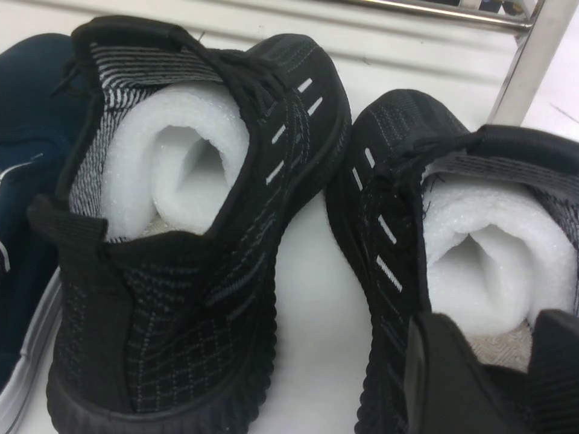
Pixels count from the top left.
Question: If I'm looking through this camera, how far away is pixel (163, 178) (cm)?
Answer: 24.6

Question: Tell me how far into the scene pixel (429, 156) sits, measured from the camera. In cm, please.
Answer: 18.7

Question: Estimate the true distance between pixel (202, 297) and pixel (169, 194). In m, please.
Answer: 0.087

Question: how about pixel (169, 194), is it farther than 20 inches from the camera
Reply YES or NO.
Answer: NO.

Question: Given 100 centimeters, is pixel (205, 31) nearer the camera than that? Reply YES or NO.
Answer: YES.

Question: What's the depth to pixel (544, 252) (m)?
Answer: 0.216

